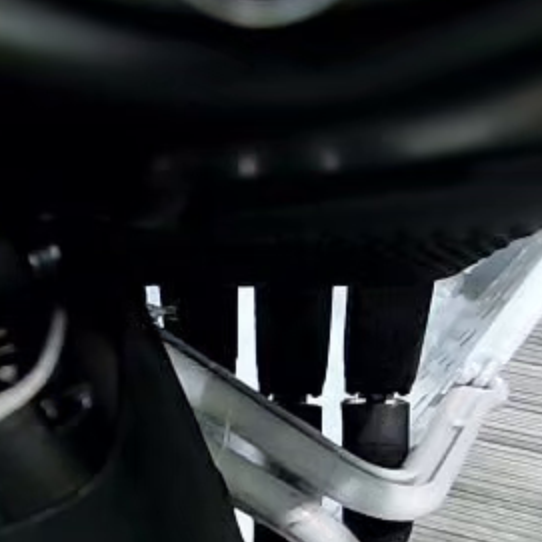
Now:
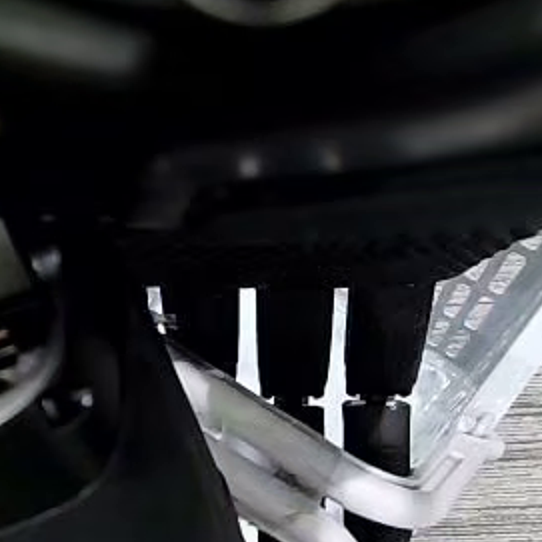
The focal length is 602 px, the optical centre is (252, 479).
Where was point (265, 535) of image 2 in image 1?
on the gripper
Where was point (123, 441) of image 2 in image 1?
on the gripper
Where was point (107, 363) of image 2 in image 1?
on the gripper
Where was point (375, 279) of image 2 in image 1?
on the gripper
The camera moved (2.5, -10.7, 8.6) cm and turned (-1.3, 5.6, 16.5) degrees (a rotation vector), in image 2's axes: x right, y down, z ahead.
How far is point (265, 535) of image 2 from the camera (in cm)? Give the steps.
In image 1: it moves with the camera, so can't triangulate
Depth: about 11.2 cm
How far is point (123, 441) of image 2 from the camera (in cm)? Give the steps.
In image 1: it moves with the camera, so can't triangulate
Depth: about 5.8 cm
